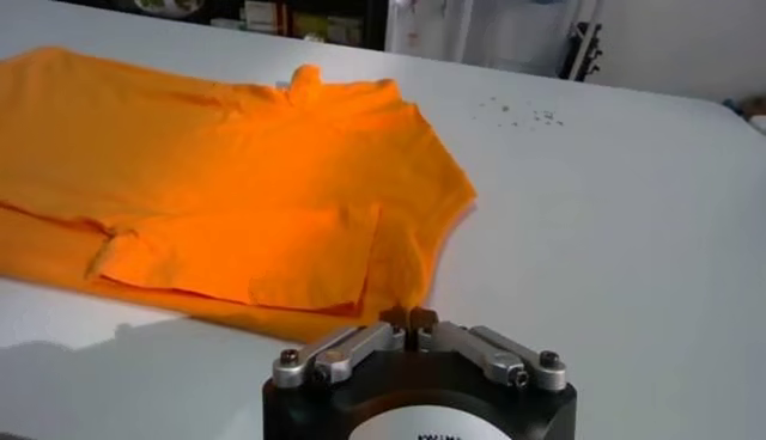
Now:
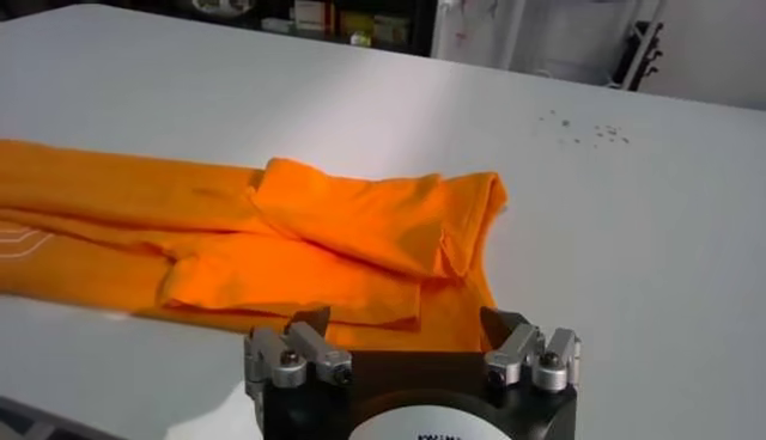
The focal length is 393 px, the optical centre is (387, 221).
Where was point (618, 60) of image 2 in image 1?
[563, 59]
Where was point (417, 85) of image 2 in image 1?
[363, 74]
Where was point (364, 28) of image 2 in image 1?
[317, 29]
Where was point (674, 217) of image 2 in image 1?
[605, 189]
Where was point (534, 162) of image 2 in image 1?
[476, 143]
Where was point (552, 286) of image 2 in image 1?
[491, 254]
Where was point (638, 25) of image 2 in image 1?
[579, 26]
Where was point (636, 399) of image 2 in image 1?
[567, 351]
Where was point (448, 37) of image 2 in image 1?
[400, 37]
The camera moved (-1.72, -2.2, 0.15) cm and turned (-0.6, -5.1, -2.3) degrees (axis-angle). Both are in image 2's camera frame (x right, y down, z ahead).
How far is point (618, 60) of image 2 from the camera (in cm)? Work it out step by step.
Match in image 1: (563, 59)
Lens distortion: small
Without the rotation = (563, 59) rotated by (0.6, 5.1, 2.3) degrees = (615, 55)
Disparity in y = 55 - 60 = -5 px, too small to triangulate
Estimated depth ≈ 167.2 cm
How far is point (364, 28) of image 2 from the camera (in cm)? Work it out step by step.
Match in image 1: (317, 29)
Lens distortion: small
Without the rotation = (317, 29) rotated by (0.6, 5.1, 2.3) degrees = (360, 24)
Disparity in x = 360 - 364 = -4 px, too small to triangulate
Estimated depth ≈ 175.6 cm
